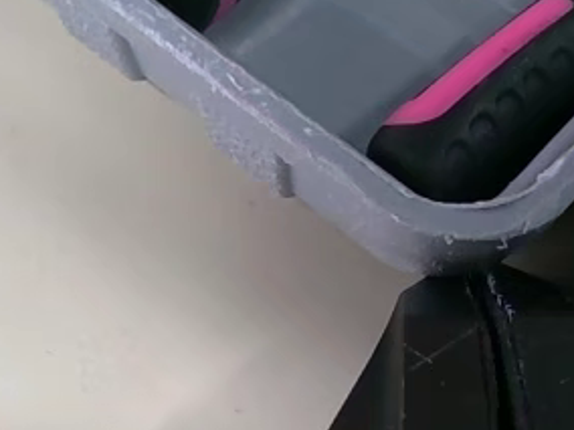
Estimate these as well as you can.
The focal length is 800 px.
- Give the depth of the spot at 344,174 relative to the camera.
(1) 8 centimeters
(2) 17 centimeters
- (1)
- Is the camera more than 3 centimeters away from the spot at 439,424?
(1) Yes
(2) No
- (1)
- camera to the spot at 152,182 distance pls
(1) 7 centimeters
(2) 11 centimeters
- (2)
